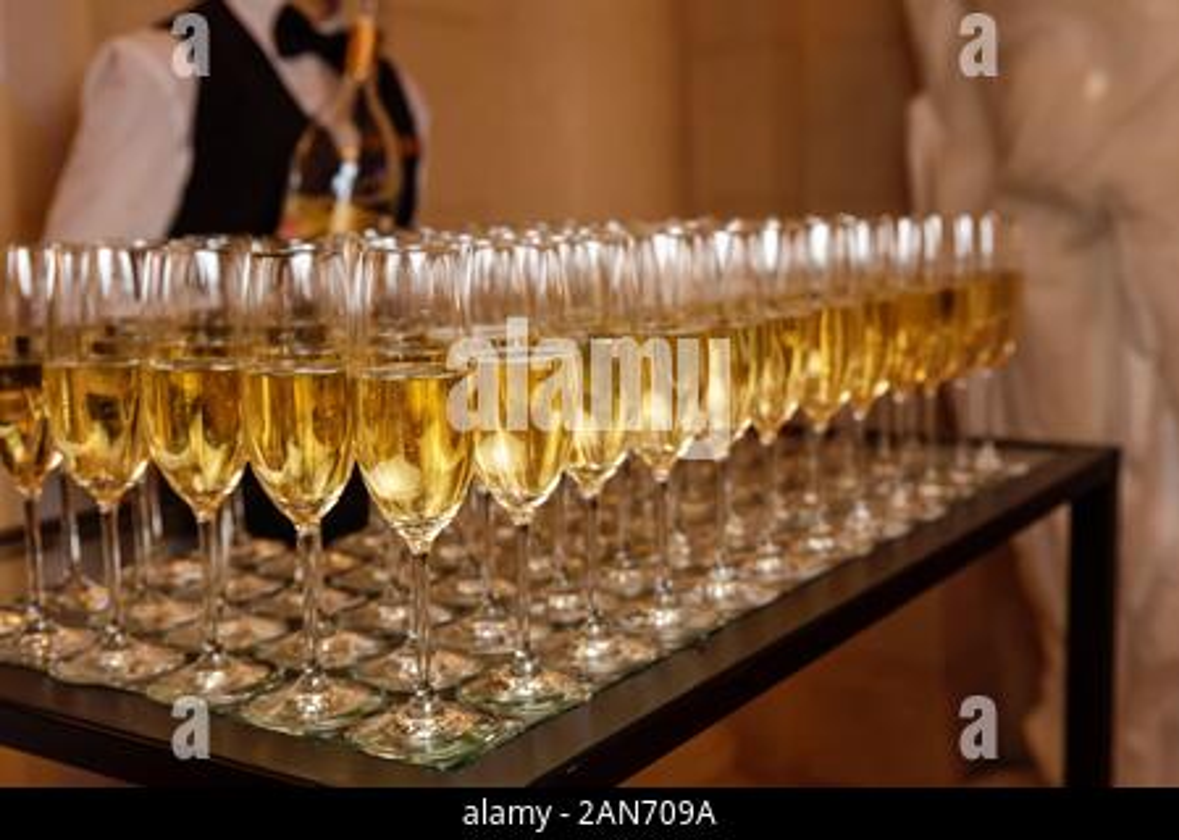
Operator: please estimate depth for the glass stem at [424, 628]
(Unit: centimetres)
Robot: Approximately 97.4 cm.
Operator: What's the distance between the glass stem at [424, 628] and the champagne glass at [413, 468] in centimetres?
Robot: Approximately 7.1 cm.
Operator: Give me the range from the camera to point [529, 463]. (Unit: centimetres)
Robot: Approximately 98.7 cm.
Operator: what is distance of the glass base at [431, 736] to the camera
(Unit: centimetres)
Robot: Approximately 94.4 cm.
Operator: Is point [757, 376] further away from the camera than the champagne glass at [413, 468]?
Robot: Yes.
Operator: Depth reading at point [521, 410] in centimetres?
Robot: Approximately 97.5 cm.
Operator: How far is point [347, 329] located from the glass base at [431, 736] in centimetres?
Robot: Approximately 17.7 cm.
